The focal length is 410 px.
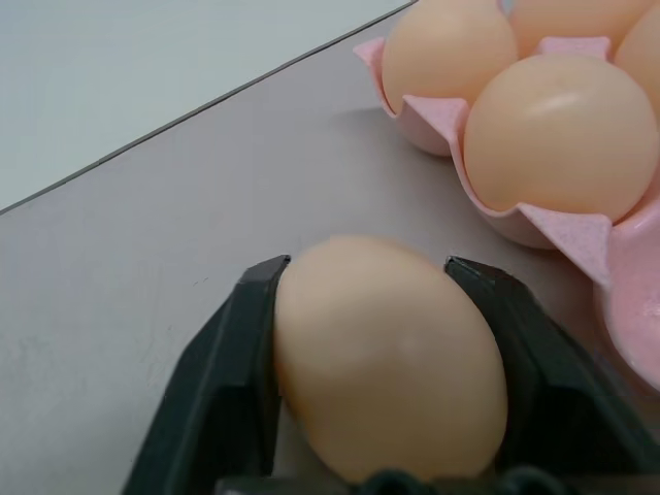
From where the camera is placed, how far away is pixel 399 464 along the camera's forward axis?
66 millimetres

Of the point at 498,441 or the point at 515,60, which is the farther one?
the point at 515,60

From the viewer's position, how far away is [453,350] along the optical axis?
2.65 inches

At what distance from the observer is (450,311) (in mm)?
71

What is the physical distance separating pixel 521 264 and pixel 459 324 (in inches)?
1.65

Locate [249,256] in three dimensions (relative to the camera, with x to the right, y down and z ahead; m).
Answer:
(-0.023, 0.002, 0.112)

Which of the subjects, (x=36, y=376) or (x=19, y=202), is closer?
(x=36, y=376)

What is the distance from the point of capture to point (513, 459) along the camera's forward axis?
6.8 centimetres

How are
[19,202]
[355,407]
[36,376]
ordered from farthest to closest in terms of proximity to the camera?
[19,202]
[36,376]
[355,407]

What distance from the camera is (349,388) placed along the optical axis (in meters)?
0.067

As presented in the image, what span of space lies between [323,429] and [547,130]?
0.070m

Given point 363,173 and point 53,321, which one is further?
point 363,173

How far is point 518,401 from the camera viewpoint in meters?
0.067

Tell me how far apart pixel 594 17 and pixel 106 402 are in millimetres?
157

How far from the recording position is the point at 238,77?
169mm

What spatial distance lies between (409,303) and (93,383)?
0.075 meters

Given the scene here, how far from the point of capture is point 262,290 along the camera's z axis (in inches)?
3.26

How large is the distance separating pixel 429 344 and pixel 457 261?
1.49 inches

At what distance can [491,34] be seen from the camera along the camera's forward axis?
4.03 inches

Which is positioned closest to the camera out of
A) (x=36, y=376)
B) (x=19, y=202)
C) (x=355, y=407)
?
(x=355, y=407)

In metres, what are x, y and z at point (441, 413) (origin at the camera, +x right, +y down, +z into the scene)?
(0.018, 0.026, 0.065)

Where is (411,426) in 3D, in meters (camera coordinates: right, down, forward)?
(0.013, 0.029, 0.065)

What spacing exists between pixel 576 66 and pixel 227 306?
8.6 cm
